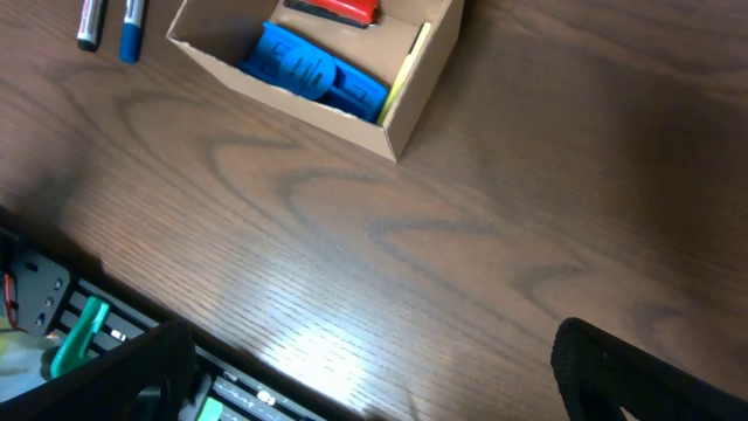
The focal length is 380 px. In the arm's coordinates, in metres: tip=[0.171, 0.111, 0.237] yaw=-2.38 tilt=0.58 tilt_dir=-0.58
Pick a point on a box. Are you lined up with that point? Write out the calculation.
Box: pixel (216, 25)
Going straight down, the gripper lands at: (411, 285)
Gap right in the picture ≈ -0.167 m
Gap up in the picture ≈ 0.225 m
Picture right, in the arm's axes = (cos(yaw), sin(yaw)) = (cos(-2.38), sin(-2.38)) = (-0.724, -0.690)
Picture up, in the arm's axes = (-sin(yaw), cos(yaw)) = (0.690, -0.724)
Move = gap right · picture right + gap up · picture up = -0.167 · (-0.724, -0.690) + 0.225 · (0.690, -0.724) = (0.276, -0.048) m
Target = tip + move = (0.171, 0.111) + (0.276, -0.048) = (0.447, 0.063) m
Length of the move = √(0.276² + (-0.048)²) = 0.280 m
Lined up (within 0.02 m)? 0.280 ≥ 0.02, so no
